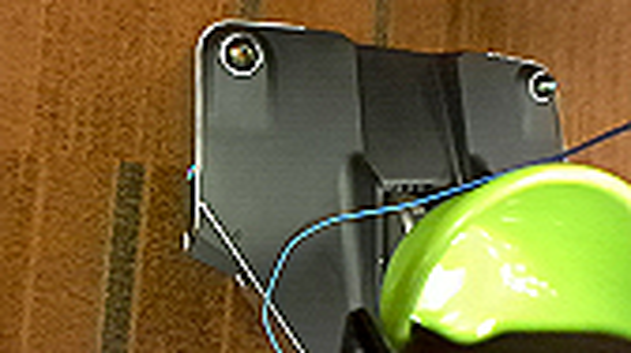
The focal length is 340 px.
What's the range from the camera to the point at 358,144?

Roughly 46.9cm.

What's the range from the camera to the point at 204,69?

Roughly 43.4cm.

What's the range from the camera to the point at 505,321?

Roughly 13.7cm.

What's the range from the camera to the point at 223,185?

Roughly 41.7cm.

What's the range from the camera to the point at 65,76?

Roughly 63.9cm.

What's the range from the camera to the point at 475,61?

Roughly 58.9cm.

